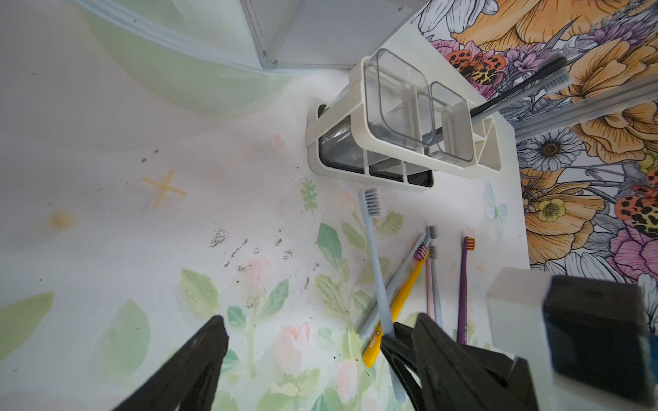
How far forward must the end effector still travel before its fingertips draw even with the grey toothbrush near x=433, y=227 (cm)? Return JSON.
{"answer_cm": 24.9}
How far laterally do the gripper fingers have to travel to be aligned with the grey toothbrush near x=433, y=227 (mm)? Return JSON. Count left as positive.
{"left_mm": -179}
